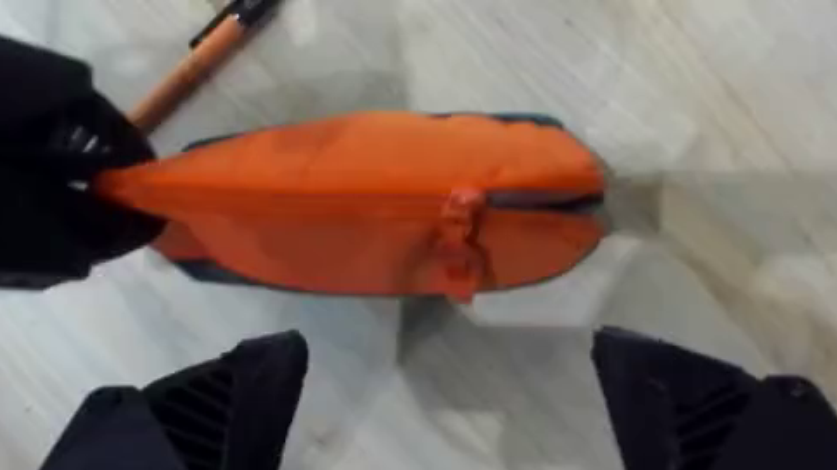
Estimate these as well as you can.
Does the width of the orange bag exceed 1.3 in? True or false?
True.
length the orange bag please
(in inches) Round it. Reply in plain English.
It comes to about 7 in.
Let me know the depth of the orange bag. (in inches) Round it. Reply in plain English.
Roughly 9 in from the viewpoint.
